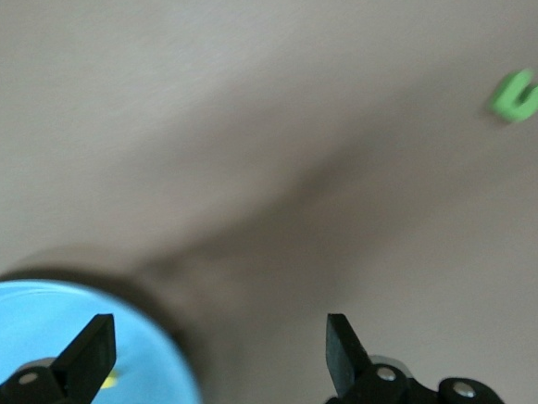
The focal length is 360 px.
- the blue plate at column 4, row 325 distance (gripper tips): 166 mm.
